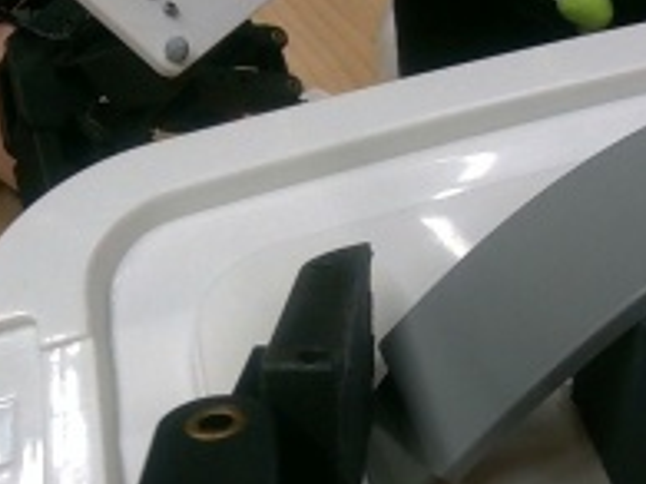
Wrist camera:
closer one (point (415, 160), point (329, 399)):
Point (329, 399).
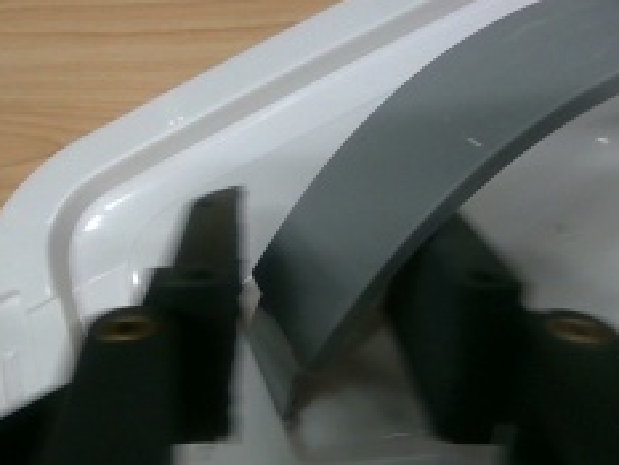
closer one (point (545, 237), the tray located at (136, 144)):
Point (545, 237).
